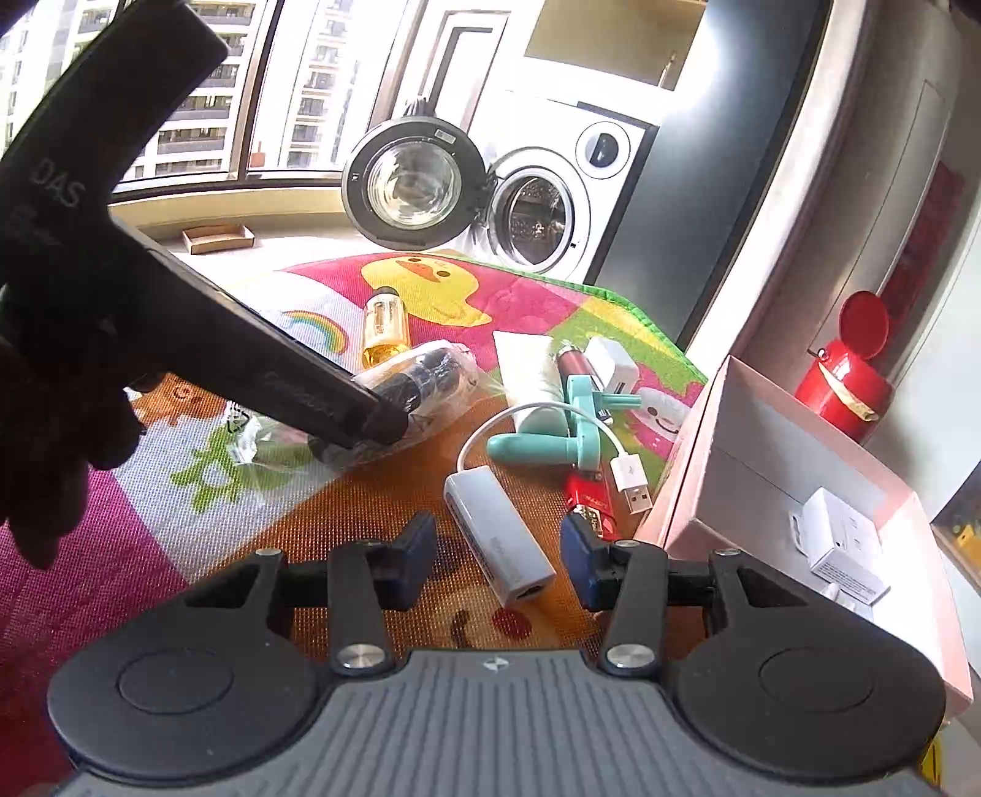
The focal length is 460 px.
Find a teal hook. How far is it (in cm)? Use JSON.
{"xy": [550, 439], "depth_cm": 22.8}
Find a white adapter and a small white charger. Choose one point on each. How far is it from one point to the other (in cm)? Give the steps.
White adapter: pixel (499, 536), depth ≈ 17.3 cm
Small white charger: pixel (613, 365), depth ≈ 29.4 cm
Offset across the image ≈ 10.9 cm
Depth offset = 29.4 - 17.3 = 12.1 cm
Total distance = √(offset across the image² + depth offset²) = √(10.9² + 12.1²) = 16.3 cm
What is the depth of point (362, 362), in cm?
26.6
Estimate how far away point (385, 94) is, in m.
1.785
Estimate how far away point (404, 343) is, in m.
0.251
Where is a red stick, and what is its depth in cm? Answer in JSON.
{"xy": [593, 499], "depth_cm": 21.8}
